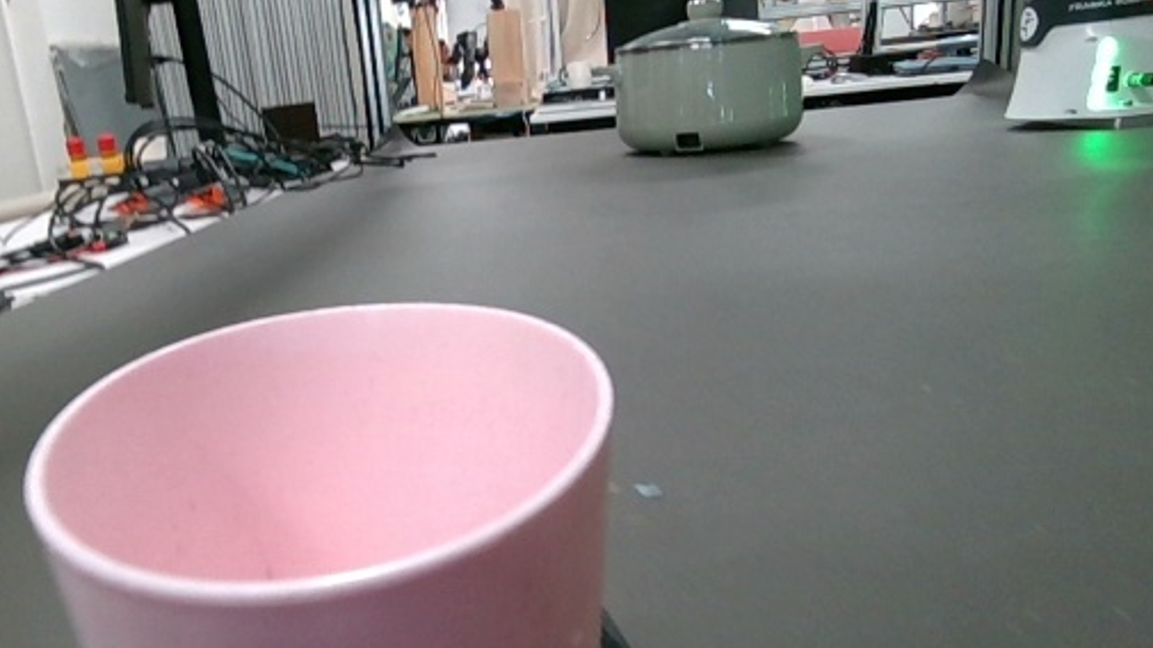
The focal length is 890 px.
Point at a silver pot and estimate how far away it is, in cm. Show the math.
Position in the image: (711, 83)
Edges: (619, 75), (800, 75)
Size in the image = 800 - 619 = 181 px
True size: about 23.0 cm
Distance = focal length * true size / size in the image = 890 * 23.0 / 181 = 113.1 cm
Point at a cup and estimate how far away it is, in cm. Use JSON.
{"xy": [320, 523], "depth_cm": 14.1}
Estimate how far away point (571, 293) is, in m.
0.517
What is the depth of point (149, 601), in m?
0.079
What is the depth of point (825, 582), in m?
0.214
